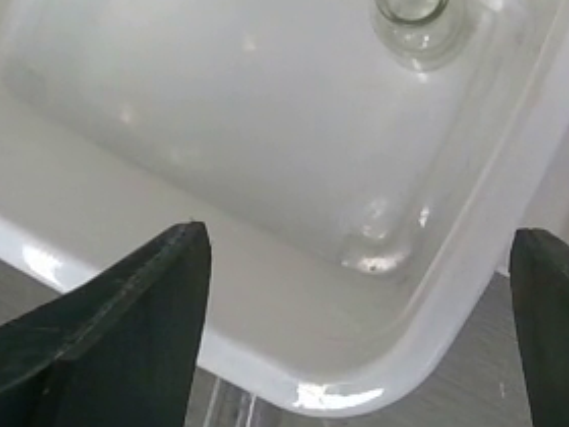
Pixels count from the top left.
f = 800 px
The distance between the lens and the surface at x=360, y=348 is 27 cm.
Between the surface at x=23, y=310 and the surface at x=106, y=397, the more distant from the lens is the surface at x=23, y=310.
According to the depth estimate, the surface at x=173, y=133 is 46 cm from the camera.
